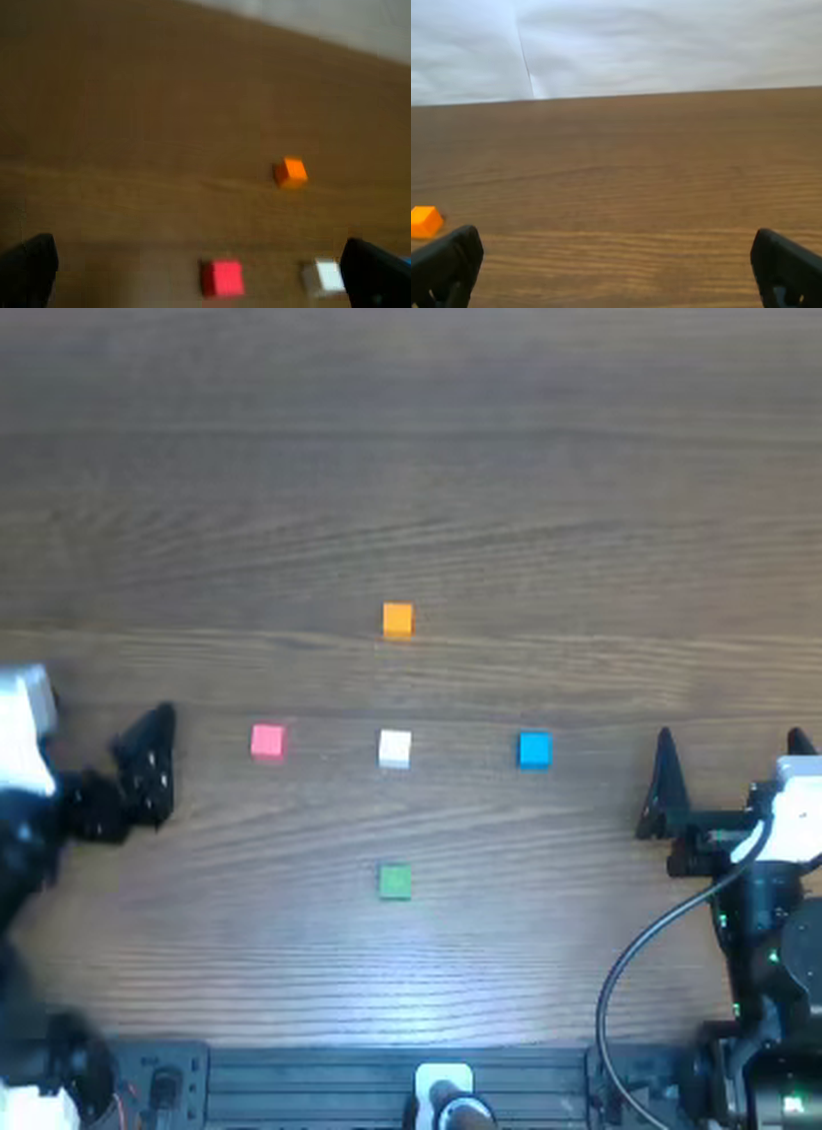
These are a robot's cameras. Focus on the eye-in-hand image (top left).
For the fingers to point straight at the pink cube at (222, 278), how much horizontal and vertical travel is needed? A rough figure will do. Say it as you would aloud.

right: sixteen millimetres and down: one hundred forty-four millimetres

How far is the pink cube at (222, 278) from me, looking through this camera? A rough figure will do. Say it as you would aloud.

two hundred fifty-seven millimetres

